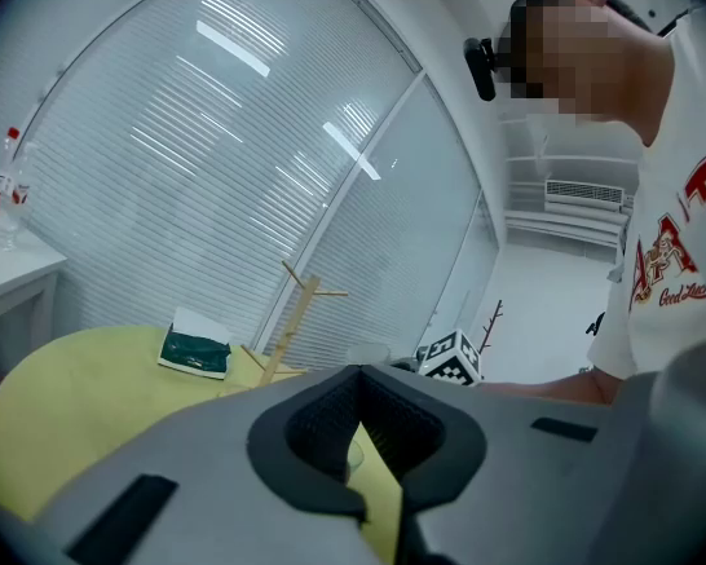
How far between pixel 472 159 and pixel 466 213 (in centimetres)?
44.8

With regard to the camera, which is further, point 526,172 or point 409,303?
point 526,172

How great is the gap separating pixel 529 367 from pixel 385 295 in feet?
6.862

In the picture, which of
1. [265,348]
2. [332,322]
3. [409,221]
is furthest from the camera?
[409,221]

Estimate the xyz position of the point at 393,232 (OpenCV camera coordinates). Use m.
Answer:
(0.204, -0.253, 0.946)

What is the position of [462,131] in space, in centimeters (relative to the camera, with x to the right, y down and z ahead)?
(78.9, -109.0, 106.5)

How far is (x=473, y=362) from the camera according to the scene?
237 mm

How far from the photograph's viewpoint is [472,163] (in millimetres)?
1245

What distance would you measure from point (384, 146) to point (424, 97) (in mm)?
533

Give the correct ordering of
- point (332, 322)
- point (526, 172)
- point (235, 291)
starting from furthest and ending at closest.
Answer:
1. point (526, 172)
2. point (332, 322)
3. point (235, 291)

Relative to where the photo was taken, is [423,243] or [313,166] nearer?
[313,166]

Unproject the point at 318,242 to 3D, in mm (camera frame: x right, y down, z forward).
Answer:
(-132, -153, 730)

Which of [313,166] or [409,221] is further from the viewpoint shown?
[409,221]

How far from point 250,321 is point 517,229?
3185mm

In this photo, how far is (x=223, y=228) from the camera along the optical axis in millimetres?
530

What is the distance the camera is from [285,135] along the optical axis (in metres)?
0.541

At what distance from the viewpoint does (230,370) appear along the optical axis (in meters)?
0.462

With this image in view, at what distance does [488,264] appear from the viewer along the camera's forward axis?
1957 mm

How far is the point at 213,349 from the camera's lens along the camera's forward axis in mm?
396

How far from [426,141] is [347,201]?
67.4cm

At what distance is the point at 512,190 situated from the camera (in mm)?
2021

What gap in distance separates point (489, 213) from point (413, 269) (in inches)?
51.91

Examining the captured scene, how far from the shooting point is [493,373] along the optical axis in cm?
184.4
